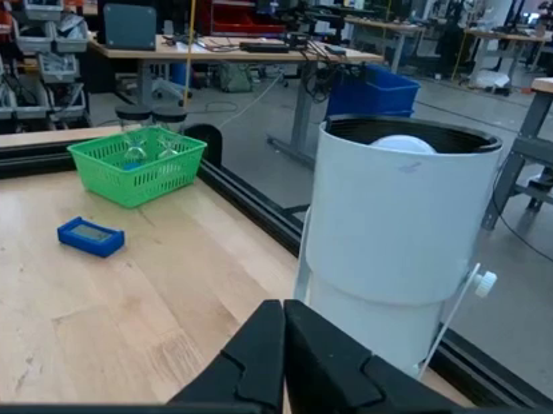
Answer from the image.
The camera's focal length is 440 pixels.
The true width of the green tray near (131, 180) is 16.1 cm.
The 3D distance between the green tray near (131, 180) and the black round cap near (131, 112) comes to 12.8 cm.
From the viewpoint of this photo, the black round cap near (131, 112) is 58.8 cm away.
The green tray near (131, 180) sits 51.5 cm from the camera.
